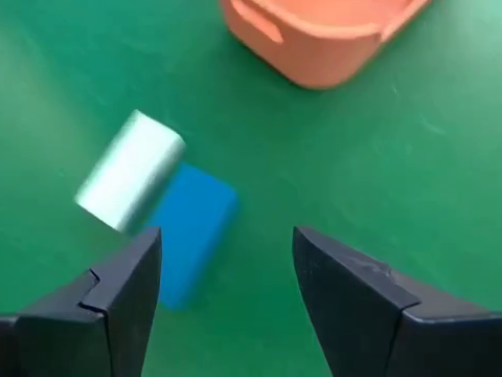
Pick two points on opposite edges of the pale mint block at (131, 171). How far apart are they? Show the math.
Real size ≈ 6.0 cm
Edge pixels: (99, 218), (164, 124)
Size in pixels = √((164 - 99)² + (218 - 124)²) = 114 px
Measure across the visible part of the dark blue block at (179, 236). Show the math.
Real size ≈ 3.4 cm
Edge pixels: (149, 220), (212, 254)
Size in pixels = √((212 - 149)² + (254 - 220)²) = 72 px
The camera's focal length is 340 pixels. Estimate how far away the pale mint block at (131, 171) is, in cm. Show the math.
Distance from the camera = focal length · real size / size in pixels = 340 · 6.0 / 114 = 17.9 cm
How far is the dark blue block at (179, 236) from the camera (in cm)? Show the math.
Distance from the camera = focal length · real size / size in pixels = 340 · 3.4 / 72 = 16.1 cm
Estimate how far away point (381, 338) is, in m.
0.066
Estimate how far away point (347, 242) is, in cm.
16.7
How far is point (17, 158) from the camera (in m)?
0.210
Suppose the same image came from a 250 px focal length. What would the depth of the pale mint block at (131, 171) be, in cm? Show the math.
Distance from the camera = focal length · real size / size in pixels = 250 · 6.0 / 114 = 13.2 cm
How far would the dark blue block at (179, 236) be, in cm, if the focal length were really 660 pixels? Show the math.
Distance from the camera = focal length · real size / size in pixels = 660 · 3.4 / 72 = 31.2 cm
